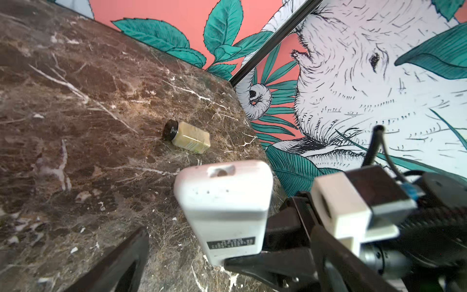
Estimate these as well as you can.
Which of these two is closer to the gripper's fingertips: the black label or the black cap near (171, 129)?
[A] the black label
[B] the black cap
[A]
Is the Euclidean distance from the gripper fingertips to the small bottle greater than 20 centimeters?
[A] No
[B] Yes
[B]
